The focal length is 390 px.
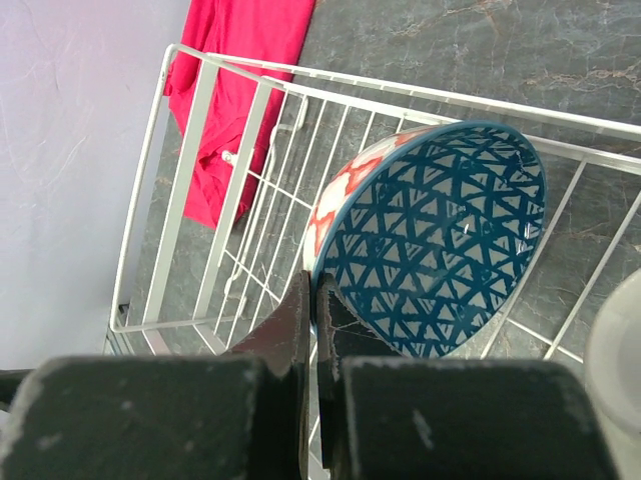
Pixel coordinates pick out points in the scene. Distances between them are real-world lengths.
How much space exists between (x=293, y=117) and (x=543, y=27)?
0.230 meters

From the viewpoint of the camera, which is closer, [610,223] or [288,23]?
[610,223]

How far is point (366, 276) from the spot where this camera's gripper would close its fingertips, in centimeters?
4.6

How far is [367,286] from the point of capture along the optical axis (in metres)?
0.189

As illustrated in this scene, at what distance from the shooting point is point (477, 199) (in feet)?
0.633

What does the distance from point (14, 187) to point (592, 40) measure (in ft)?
2.462

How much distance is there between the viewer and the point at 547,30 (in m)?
0.228

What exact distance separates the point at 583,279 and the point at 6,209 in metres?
0.768

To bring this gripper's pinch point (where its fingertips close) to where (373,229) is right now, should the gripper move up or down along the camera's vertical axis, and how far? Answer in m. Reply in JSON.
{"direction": "up", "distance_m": 0.022}

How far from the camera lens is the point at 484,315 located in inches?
7.75

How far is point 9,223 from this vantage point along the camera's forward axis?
24.81 inches

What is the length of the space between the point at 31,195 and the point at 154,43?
0.321 meters

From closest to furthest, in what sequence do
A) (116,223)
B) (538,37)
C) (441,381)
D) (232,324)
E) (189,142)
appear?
(441,381) < (538,37) < (189,142) < (232,324) < (116,223)

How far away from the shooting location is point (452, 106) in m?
0.269

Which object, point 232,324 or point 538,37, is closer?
point 538,37

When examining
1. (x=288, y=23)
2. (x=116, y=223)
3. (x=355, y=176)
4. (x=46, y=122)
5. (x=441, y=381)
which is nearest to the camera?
(x=441, y=381)

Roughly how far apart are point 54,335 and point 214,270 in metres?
0.574

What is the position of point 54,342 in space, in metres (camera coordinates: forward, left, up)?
(0.769, 0.529, -0.202)

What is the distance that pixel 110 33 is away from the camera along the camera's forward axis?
598mm

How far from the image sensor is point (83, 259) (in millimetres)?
730

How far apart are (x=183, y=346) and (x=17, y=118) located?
422 millimetres

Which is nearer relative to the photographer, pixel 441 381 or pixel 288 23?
pixel 441 381

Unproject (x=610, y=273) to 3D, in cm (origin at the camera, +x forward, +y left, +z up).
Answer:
(20.2, -15.1, -1.7)

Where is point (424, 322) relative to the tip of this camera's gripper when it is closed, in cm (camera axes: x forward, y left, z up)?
(4.5, -5.3, -2.4)

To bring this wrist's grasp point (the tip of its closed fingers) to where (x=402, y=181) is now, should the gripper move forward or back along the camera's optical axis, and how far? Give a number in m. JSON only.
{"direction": "forward", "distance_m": 0.032}

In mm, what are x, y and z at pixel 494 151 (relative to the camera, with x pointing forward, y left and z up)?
(167, -75, 39)

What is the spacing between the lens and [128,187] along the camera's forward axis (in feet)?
2.361
